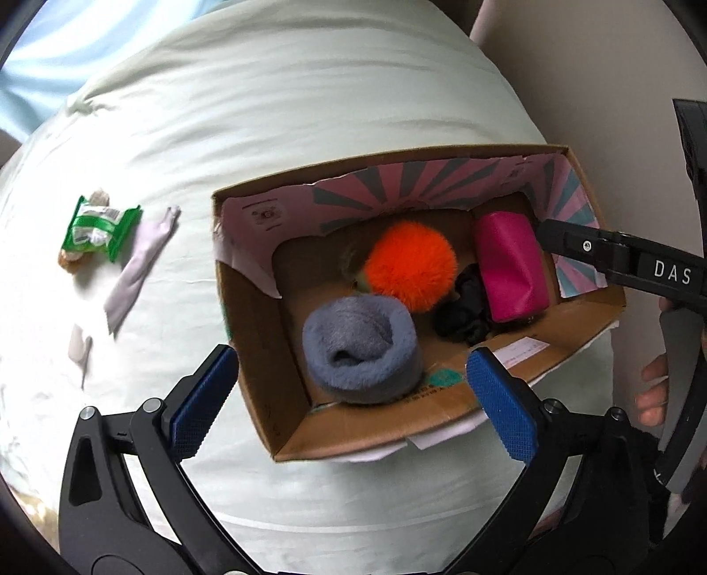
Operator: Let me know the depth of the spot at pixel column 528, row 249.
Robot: 188 mm
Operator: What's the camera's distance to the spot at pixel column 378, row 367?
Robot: 140 mm
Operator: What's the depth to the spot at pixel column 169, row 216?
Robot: 219 mm
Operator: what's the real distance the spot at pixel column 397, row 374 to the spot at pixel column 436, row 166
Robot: 135 mm
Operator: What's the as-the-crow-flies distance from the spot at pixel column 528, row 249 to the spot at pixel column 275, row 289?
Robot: 206 mm
